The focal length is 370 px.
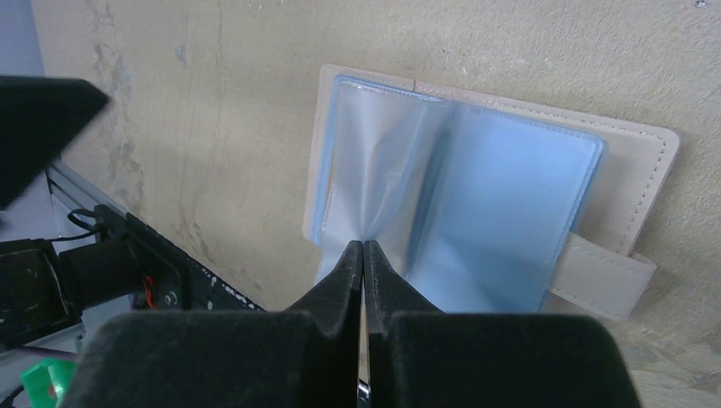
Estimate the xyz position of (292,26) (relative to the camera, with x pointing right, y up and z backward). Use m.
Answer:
(-0.042, 0.102, -0.205)

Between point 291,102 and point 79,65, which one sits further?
point 79,65

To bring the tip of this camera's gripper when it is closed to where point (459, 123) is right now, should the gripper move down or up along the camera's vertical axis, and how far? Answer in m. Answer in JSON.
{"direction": "up", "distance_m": 0.051}

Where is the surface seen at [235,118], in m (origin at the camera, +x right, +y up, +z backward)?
(-0.092, 0.064, -0.256)

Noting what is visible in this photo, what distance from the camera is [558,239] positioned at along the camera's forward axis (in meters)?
0.14

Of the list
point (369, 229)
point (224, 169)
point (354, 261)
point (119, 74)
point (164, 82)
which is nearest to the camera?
point (354, 261)

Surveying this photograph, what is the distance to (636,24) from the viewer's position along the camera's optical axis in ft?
0.39

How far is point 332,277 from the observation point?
0.10 m

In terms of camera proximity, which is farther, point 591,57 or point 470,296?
point 470,296

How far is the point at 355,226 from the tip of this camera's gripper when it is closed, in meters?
0.01

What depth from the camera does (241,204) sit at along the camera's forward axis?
0.28m

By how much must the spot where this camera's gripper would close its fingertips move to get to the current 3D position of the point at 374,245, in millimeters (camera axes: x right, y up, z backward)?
(4, 2, 14)

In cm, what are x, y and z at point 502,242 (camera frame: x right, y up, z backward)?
(5.5, -1.3, -15.1)

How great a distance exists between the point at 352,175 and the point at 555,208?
0.08 metres

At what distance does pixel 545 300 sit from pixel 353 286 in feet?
0.30

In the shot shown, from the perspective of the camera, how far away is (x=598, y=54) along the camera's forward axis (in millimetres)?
126

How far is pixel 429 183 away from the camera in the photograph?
165mm

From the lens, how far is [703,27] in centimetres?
11.0

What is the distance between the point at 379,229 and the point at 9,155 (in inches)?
5.97

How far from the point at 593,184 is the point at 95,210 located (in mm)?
517

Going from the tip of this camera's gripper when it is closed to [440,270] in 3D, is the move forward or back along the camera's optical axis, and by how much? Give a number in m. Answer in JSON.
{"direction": "forward", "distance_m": 0.020}

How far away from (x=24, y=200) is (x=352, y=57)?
62.0 cm

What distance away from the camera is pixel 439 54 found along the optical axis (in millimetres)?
160

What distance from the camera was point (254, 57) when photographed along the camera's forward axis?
0.752ft

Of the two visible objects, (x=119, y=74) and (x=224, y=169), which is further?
(x=119, y=74)

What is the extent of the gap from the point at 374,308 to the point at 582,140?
0.10m

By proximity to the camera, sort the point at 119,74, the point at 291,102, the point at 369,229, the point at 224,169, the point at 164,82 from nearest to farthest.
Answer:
the point at 369,229
the point at 291,102
the point at 224,169
the point at 164,82
the point at 119,74
